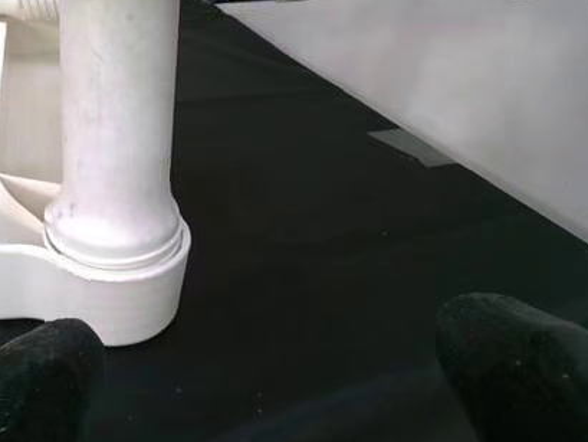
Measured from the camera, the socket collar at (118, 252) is 0.22m away.
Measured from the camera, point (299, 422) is 0.23m away.
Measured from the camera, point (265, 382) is 0.24m away.
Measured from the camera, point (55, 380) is 0.08m away.
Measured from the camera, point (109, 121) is 0.20m away.
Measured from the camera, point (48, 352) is 0.08m away.
